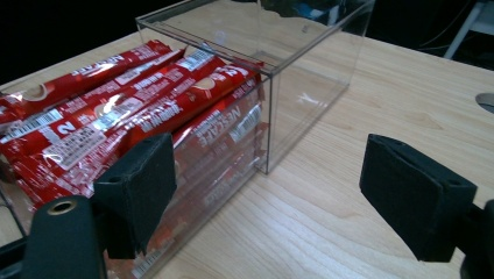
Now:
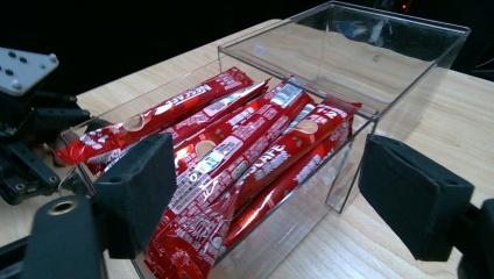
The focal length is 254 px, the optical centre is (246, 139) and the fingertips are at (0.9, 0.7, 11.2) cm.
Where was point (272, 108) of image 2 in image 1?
[177, 71]
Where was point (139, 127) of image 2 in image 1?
[40, 96]
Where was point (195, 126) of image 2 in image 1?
[104, 93]
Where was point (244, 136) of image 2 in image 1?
[144, 97]
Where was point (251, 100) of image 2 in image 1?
[163, 67]
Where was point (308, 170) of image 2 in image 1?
[207, 124]
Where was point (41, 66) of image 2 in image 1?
out of view
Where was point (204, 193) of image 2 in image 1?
[97, 149]
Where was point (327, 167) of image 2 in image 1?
[232, 123]
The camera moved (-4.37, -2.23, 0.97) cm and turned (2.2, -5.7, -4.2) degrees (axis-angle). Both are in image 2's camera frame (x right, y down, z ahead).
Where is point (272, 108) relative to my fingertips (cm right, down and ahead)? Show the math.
Same point in image 1: (177, 71)
Lens distortion: small
With the camera's turn undone = (177, 71) rotated by (-2.2, 5.7, 4.2) degrees = (209, 79)
Parallax in x = 209 - 272 = -63 px
Pixels from centre = 209 - 246 = -37 px
Depth = (focal length × move right - pixels from centre × move ahead) / parallax = (254 × (-4.37) - (-37) × 0.97) / (-63) = (-1109.98 - (-35.89)) / (-63) = -1074.09 / (-63) = 17.0 cm
Right of the camera = (x - centre x) × depth / focal length = (272 - 246) × 17.0 / 254 = 1.7 cm
Down from the camera = (y - centre y) × depth / focal length = (108 - 139) × 17.0 / 254 = -2.1 cm
From the fingertips = (right, down, depth) - fingertips = (1.7, -2.1, 17.0) - (0.9, 0.7, 11.2) = (0.8, -2.8, 5.8) cm
Would the fingertips close on that exact spot? no
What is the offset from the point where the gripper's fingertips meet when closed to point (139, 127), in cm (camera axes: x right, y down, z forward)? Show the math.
Same point in image 1: (40, 96)
Lens distortion: small
With the camera's turn undone = (40, 96) rotated by (-2.2, 5.7, 4.2) degrees = (83, 96)
Parallax in x = 83 - 139 = -56 px
Pixels from centre = 83 - 246 = -163 px
Depth = (focal length × move right - pixels from centre × move ahead) / parallax = (254 × (-4.37) - (-163) × 0.97) / (-56) = (-1109.98 - (-158.11)) / (-56) = -951.87 / (-56) = 17.0 cm
Right of the camera = (x - centre x) × depth / focal length = (139 - 246) × 17.0 / 254 = -7.2 cm
Down from the camera = (y - centre y) × depth / focal length = (127 - 139) × 17.0 / 254 = -0.8 cm
From the fingertips = (right, down, depth) - fingertips = (-7.2, -0.8, 17.0) - (0.9, 0.7, 11.2) = (-8.1, -1.5, 5.8) cm
Would the fingertips close on that exact spot? no
